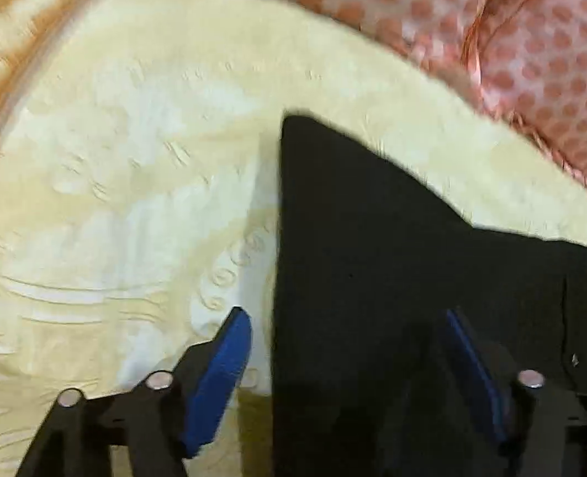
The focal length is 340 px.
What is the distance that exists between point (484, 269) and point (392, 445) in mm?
115

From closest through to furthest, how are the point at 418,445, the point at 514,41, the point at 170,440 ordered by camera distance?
the point at 170,440 < the point at 418,445 < the point at 514,41

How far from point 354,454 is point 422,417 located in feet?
0.12

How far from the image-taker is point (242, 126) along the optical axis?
17.9 centimetres

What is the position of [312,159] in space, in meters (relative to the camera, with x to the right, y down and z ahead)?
(0.009, -0.039, 0.165)

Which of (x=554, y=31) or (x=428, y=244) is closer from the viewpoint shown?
(x=428, y=244)

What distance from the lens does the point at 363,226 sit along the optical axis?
6.18 inches

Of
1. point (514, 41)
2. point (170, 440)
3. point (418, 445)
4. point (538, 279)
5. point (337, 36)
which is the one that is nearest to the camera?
point (170, 440)

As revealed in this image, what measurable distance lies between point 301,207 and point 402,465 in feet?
0.39

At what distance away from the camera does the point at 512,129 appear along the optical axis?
1.211 ft

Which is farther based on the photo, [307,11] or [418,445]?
[307,11]

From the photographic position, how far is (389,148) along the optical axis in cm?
22.6

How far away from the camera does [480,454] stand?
11.3 centimetres

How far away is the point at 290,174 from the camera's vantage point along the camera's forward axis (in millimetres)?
161

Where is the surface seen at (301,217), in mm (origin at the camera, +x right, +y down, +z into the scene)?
(4, -9, 151)

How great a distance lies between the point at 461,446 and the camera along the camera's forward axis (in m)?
0.12

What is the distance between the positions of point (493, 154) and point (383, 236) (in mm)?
236

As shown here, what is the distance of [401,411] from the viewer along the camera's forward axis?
0.12 m

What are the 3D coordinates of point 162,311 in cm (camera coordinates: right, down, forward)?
(-5.1, 2.8, 12.3)

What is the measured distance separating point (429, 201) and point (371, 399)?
0.378ft

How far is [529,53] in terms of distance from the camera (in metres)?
0.32

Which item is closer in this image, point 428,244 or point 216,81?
point 428,244

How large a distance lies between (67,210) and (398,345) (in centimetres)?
15.5
